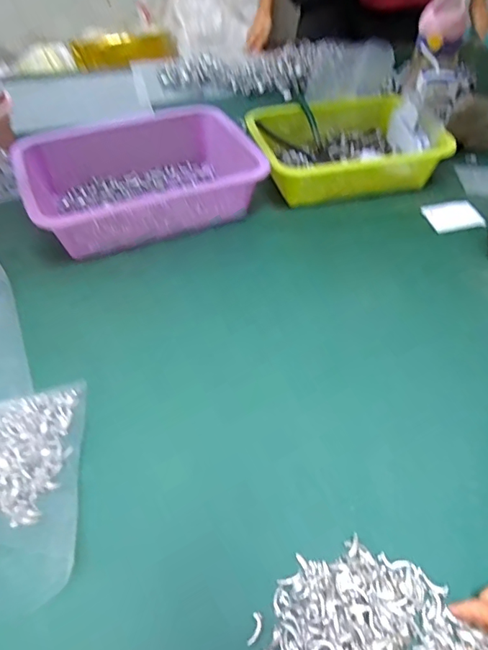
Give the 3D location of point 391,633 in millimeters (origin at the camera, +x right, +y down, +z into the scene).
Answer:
(100, 208, 331)

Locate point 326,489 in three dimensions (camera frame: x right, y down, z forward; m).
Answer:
(0.069, 0.138, 0.412)

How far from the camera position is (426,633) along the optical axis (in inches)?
13.10

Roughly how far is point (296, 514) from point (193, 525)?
0.274 feet

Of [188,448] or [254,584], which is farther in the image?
[188,448]

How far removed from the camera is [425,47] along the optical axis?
2.516 ft

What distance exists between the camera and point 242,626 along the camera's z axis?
1.109 feet

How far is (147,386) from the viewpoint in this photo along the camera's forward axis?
0.49 m

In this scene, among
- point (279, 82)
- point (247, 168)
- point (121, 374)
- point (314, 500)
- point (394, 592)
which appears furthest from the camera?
point (279, 82)

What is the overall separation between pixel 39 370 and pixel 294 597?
1.047 ft

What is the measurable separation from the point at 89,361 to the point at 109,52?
1296 mm

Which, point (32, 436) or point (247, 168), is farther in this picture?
point (247, 168)

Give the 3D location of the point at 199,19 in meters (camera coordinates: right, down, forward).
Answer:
(-0.150, -1.024, 1.643)

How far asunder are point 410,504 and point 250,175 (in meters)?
0.44

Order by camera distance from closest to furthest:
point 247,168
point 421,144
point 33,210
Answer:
point 33,210 < point 247,168 < point 421,144

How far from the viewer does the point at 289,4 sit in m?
1.30

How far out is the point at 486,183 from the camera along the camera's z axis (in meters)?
0.74

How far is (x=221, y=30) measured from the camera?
5.646 feet

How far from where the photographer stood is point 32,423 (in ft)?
1.46

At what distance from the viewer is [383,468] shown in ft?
1.40

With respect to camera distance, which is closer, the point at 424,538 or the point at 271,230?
the point at 424,538

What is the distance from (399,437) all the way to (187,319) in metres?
0.26

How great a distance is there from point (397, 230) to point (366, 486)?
38.7 cm
